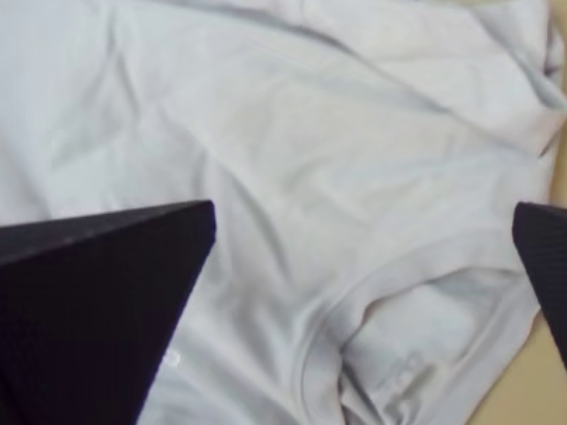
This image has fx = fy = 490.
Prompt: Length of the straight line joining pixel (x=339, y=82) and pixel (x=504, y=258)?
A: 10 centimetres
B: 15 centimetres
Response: B

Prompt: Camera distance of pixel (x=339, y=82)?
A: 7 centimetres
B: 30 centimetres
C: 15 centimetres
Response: B

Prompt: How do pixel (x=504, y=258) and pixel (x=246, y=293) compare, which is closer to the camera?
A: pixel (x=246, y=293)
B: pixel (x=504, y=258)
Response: B

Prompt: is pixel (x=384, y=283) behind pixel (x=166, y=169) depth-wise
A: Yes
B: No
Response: B

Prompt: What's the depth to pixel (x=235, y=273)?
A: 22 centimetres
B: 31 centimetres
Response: B

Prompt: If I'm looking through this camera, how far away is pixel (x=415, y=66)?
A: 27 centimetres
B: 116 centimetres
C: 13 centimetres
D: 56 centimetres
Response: A

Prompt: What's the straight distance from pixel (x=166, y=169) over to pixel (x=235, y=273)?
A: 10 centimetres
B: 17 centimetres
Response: A

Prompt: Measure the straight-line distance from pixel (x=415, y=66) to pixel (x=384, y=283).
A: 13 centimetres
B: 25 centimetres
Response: A

